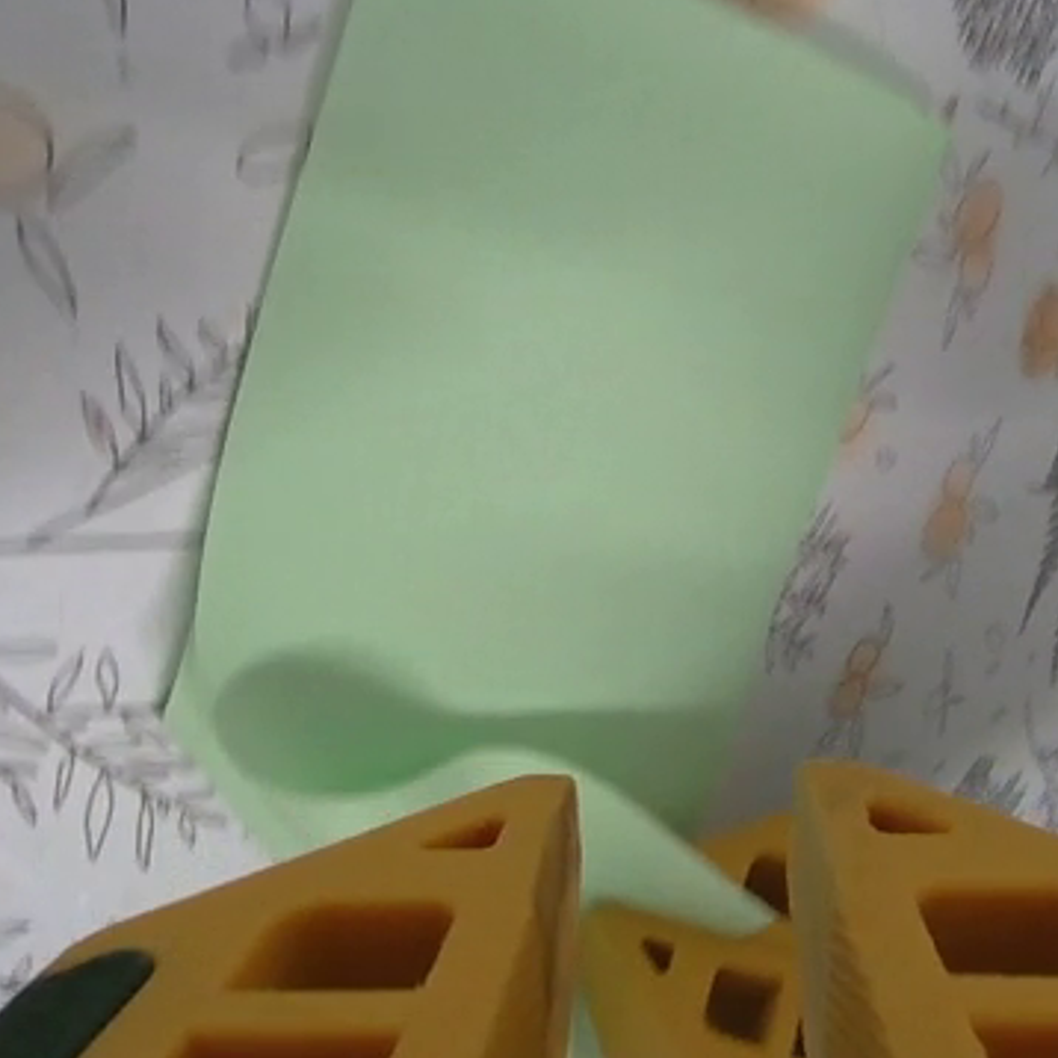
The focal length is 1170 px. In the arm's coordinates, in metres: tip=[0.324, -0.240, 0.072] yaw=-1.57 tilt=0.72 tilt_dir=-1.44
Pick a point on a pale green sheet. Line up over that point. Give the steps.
Pale green sheet: at (604, 220)
Going straight down, the gripper lands at: (336, 553)
Error right in the picture ≈ 0.041 m
Error up in the picture ≈ 0.034 m
Picture right, in the arm's axes = (cos(yaw), sin(yaw)) = (cos(-1.57), sin(-1.57)) = (0.001, -1.000)
Picture up, in the arm's axes = (-sin(yaw), cos(yaw)) = (1.000, 0.001)
Move = error right × picture right + error up × picture up = 0.041 × (0.001, -1.000) + 0.034 × (1.000, 0.001) = (0.034, -0.041) m
New position = tip + move = (0.324, -0.240) + (0.034, -0.041) = (0.358, -0.281) m
Length of the move = √(0.034² + (-0.041)²) = 0.053 m
Lined up before moving (within 0.02 m)? 0.053 ≥ 0.02, so no
